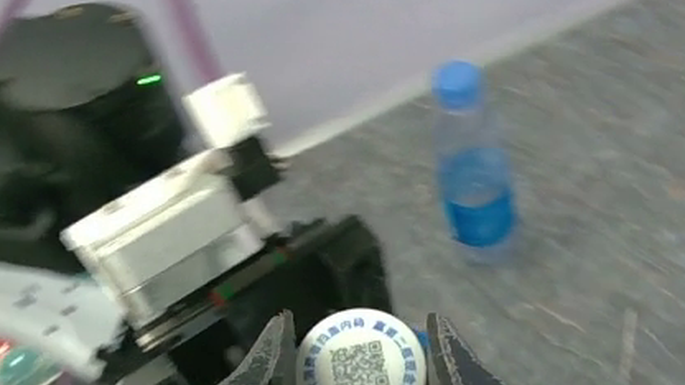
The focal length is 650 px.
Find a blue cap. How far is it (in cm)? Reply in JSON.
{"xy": [456, 79], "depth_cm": 44.7}
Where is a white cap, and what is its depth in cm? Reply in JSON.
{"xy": [363, 359], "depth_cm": 13.4}
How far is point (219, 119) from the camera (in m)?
0.18
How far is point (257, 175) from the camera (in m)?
0.19
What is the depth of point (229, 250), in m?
0.18
